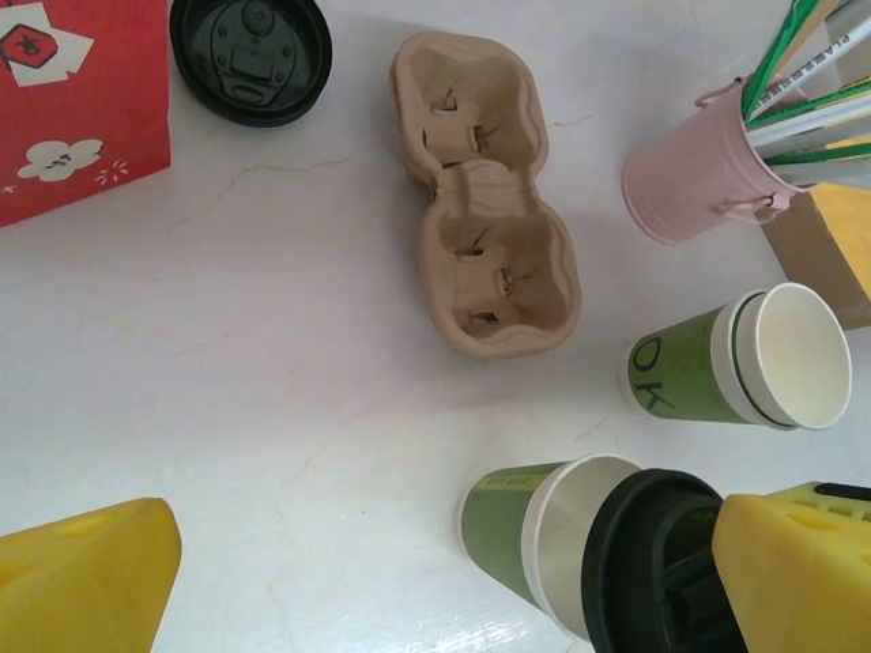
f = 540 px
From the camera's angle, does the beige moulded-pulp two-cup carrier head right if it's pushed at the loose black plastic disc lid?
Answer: No.
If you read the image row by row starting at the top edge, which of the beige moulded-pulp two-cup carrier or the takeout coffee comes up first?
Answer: The beige moulded-pulp two-cup carrier.
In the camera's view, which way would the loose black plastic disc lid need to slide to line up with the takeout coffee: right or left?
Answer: Right.
